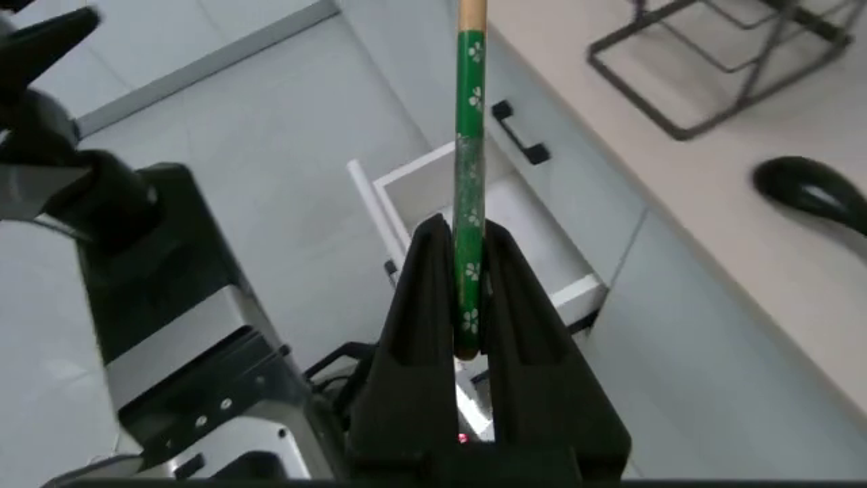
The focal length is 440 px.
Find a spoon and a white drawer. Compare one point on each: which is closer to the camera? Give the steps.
Spoon: at (795, 182), depth ≈ 27.3 cm
White drawer: at (408, 195), depth ≈ 75.3 cm
Compare the depths: 27.3 < 75.3
Closer: spoon
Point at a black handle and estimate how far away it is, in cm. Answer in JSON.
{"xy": [537, 153], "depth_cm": 48.9}
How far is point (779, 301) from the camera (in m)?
0.26
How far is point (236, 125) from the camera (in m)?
1.63
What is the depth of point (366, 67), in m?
1.52
